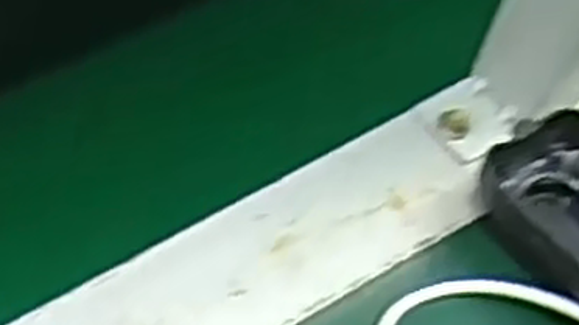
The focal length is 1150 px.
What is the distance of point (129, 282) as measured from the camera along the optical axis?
377mm

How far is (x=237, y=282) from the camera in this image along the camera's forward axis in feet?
1.259

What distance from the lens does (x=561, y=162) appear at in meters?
0.419

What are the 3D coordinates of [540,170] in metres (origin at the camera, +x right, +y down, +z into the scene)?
(0.087, 0.003, 0.418)

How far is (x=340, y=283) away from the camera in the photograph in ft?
1.273

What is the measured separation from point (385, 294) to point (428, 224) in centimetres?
3.5

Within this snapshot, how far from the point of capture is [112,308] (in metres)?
0.369

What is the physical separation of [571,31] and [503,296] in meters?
0.096

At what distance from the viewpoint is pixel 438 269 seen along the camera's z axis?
39.1cm

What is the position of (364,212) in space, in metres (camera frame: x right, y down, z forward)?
(0.026, 0.018, 0.408)

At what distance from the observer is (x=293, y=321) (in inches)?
14.82

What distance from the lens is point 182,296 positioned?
37.7 centimetres

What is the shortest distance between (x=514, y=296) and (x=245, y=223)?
9.1cm

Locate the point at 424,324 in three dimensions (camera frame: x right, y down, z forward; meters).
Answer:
(0.043, 0.052, 0.375)

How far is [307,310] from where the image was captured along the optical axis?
1.247 ft
